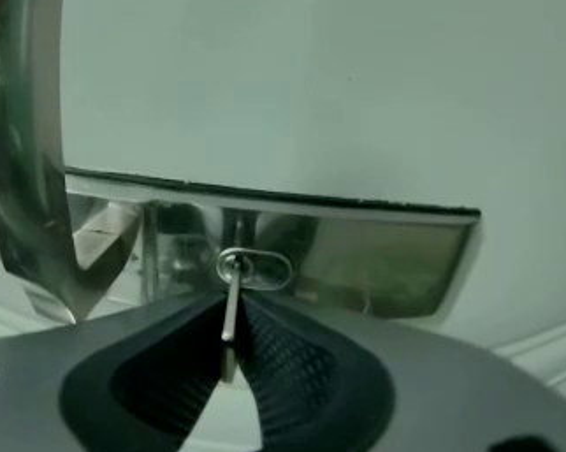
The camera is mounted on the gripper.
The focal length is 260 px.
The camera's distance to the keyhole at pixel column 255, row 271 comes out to 14.1 centimeters.
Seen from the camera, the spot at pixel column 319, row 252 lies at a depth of 14.2 centimeters.
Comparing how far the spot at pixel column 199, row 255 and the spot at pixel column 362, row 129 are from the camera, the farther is the spot at pixel column 199, row 255.
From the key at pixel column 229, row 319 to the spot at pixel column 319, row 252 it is 5.8 centimeters.
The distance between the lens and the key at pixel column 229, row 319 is 10.8 centimeters.
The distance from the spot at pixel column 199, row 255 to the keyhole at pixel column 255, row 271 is 3.0 centimeters.
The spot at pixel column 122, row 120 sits 9.9 centimeters from the camera.
